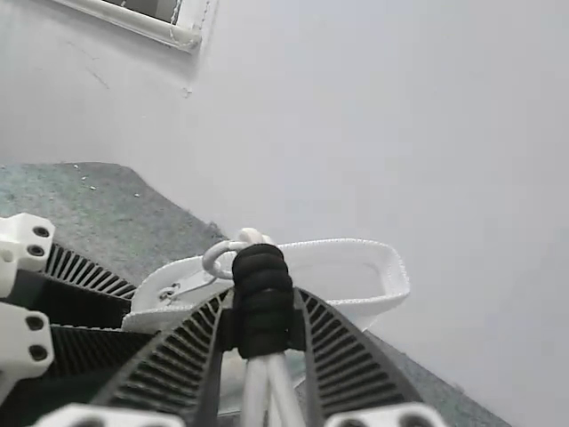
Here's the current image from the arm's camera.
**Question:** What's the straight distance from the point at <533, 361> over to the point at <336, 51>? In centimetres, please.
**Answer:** Best guess: 42.0 centimetres.

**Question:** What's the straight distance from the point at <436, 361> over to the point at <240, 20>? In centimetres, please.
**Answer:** Best guess: 52.3 centimetres.

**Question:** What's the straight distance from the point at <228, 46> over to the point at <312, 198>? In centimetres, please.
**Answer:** Best guess: 25.2 centimetres.

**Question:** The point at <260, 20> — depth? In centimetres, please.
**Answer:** 55.0 centimetres, roughly.

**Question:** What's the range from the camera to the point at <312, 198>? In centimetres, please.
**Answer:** 55.4 centimetres or so.

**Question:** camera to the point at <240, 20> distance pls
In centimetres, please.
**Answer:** Looks like 56.6 centimetres.

